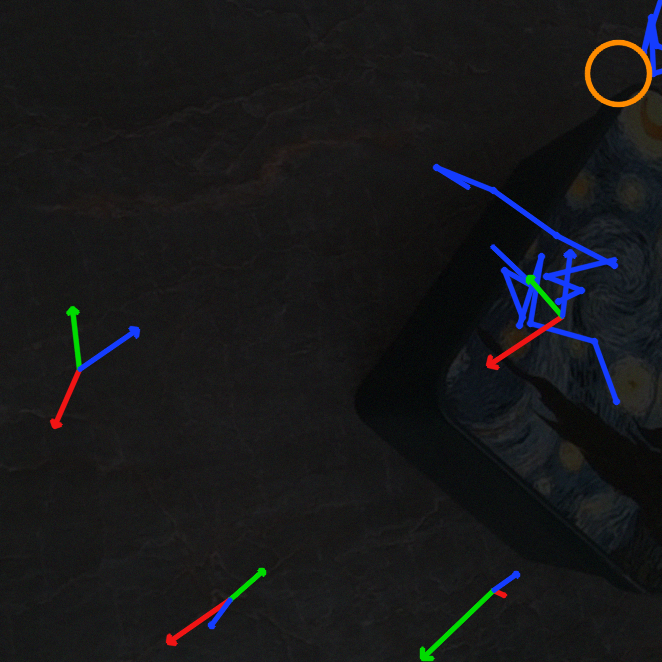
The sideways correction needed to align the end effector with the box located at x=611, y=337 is 11 cm right.
